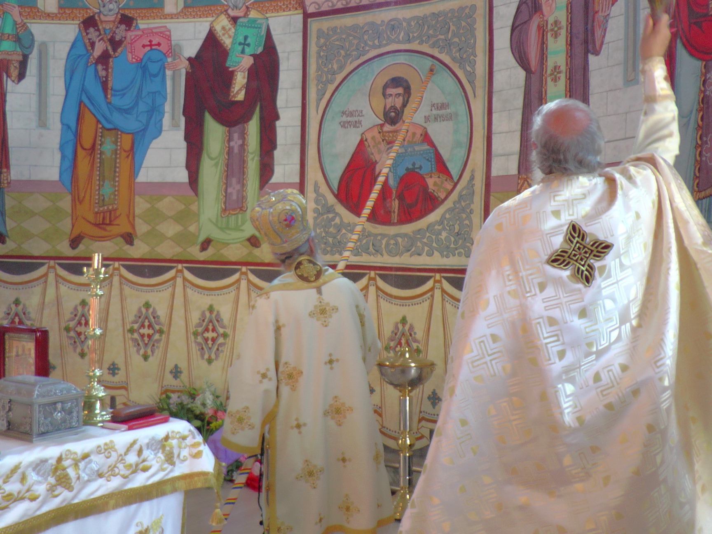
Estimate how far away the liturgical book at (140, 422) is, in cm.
250.0
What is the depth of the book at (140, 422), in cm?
250.0
